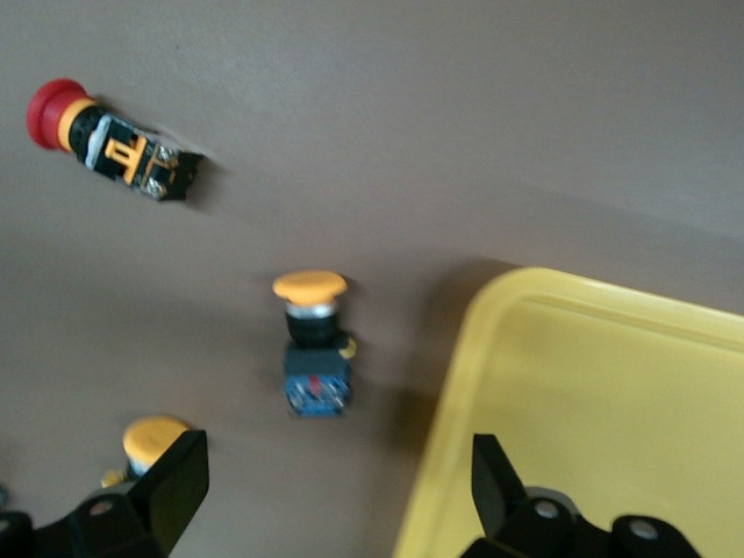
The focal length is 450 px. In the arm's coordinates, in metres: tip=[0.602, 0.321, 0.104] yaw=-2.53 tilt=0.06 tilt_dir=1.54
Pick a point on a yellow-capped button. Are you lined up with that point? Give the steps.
Yellow-capped button: pixel (314, 287)
Where the gripper would land: (361, 350)
Gap right in the image ≈ -0.023 m
Gap up in the image ≈ 0.043 m
Image right, in the arm's axes = (cos(yaw), sin(yaw)) = (cos(-2.53), sin(-2.53)) = (-0.819, -0.574)
Image up, in the arm's axes = (-sin(yaw), cos(yaw)) = (0.574, -0.819)
Move = gap right · image right + gap up · image up = -0.023 · (-0.819, -0.574) + 0.043 · (0.574, -0.819) = (0.044, -0.022) m
Target = tip + move = (0.602, 0.321) + (0.044, -0.022) = (0.646, 0.299) m
Length of the move = √(0.044² + (-0.022)²) = 0.049 m
Lined up (within 0.02 m)? 0.049 ≥ 0.02, so no
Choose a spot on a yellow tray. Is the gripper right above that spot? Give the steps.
Yellow tray: pixel (606, 386)
Where the gripper would land: (361, 350)
Gap right in the image ≈ 0.147 m
Gap up in the image ≈ -0.024 m
Image right, in the arm's axes = (cos(yaw), sin(yaw)) = (cos(-2.53), sin(-2.53)) = (-0.819, -0.574)
Image up, in the arm's axes = (-sin(yaw), cos(yaw)) = (0.574, -0.819)
Move = gap right · image right + gap up · image up = 0.147 · (-0.819, -0.574) + (-0.024) · (0.574, -0.819) = (-0.134, -0.065) m
Target = tip + move = (0.602, 0.321) + (-0.134, -0.065) = (0.468, 0.256) m
Length of the move = √((-0.134)² + (-0.065)²) = 0.149 m
Lined up (within 0.02 m)? 0.149 ≥ 0.02, so no
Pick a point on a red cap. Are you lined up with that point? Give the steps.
Red cap: pixel (58, 93)
Where the gripper would land: (361, 350)
Gap right in the image ≈ -0.141 m
Gap up in the image ≈ 0.142 m
Image right, in the arm's axes = (cos(yaw), sin(yaw)) = (cos(-2.53), sin(-2.53)) = (-0.819, -0.574)
Image up, in the arm's axes = (-sin(yaw), cos(yaw)) = (0.574, -0.819)
Move = gap right · image right + gap up · image up = -0.141 · (-0.819, -0.574) + 0.142 · (0.574, -0.819) = (0.197, -0.035) m
Target = tip + move = (0.602, 0.321) + (0.197, -0.035) = (0.799, 0.286) m
Length of the move = √(0.197² + (-0.035)²) = 0.200 m
Lined up (within 0.02 m)? 0.200 ≥ 0.02, so no
